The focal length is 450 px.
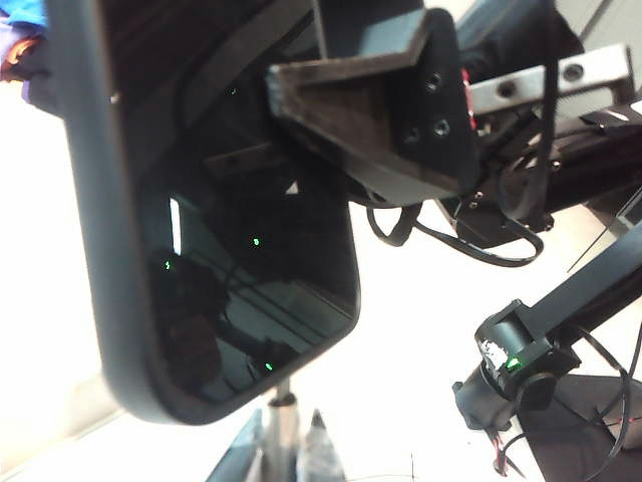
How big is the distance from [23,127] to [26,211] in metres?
0.181

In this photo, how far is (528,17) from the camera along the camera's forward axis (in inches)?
7.98

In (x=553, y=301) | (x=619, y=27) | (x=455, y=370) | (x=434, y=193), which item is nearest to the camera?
(x=434, y=193)

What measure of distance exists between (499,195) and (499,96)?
112 millimetres

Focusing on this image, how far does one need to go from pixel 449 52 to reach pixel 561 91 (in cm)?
3.8

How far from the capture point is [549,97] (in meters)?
0.148

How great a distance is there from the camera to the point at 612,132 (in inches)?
11.04

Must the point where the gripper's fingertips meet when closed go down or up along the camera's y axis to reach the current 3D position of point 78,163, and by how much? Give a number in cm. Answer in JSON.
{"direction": "up", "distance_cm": 4.8}

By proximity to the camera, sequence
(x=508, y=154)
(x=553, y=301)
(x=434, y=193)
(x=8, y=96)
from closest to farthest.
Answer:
(x=434, y=193) → (x=508, y=154) → (x=553, y=301) → (x=8, y=96)

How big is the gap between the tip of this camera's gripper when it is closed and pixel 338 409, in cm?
39.8

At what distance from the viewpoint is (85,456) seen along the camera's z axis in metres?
0.348

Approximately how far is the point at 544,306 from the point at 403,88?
1.133 feet

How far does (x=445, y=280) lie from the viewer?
0.736 metres

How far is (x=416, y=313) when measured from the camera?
639 millimetres

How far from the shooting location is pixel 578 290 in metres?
0.409

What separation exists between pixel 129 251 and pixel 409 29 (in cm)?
12.1

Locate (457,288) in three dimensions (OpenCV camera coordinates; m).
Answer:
(0.206, 0.075, 0.730)

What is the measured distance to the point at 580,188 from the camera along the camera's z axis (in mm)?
279

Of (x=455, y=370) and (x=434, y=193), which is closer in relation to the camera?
(x=434, y=193)

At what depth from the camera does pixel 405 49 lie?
0.138 m

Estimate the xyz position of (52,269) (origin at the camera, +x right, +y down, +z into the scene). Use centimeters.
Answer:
(-28.2, 2.8, 46.7)

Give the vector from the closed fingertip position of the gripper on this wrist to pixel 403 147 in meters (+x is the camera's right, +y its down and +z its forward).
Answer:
(0.035, -0.070, 0.060)

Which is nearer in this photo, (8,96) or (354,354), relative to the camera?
(354,354)

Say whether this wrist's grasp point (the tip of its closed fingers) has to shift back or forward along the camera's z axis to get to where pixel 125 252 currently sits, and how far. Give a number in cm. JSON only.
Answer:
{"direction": "back", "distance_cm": 3.8}

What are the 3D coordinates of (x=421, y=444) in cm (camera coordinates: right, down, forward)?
(9.5, 20.9, 47.3)

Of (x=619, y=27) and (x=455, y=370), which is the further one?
(x=619, y=27)

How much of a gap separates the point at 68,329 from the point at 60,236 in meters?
0.137
